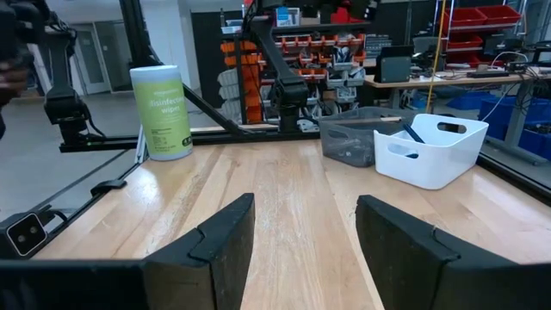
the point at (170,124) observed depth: 25 in
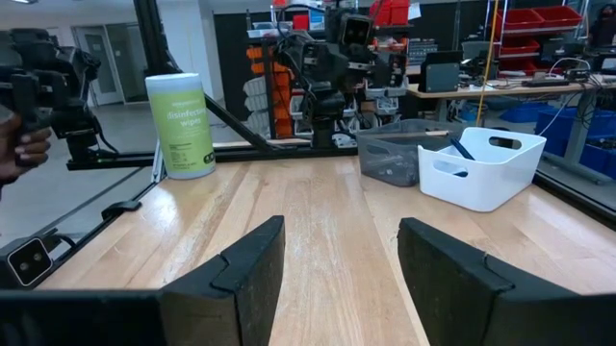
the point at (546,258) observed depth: 14 in
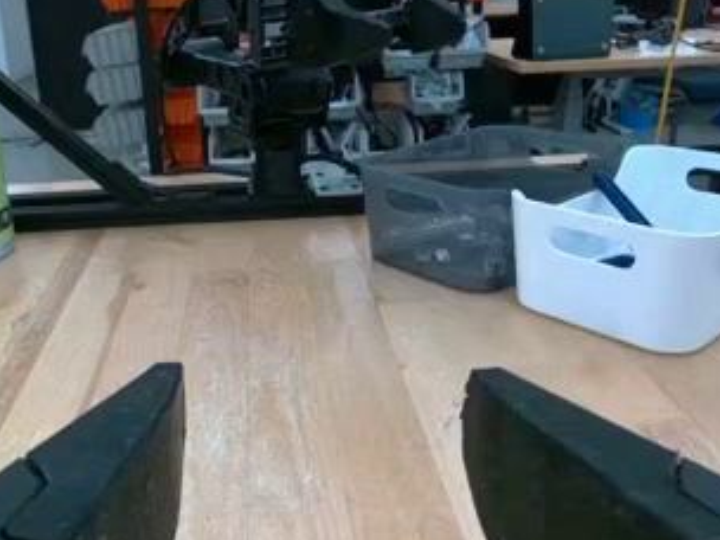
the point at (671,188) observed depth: 26 in
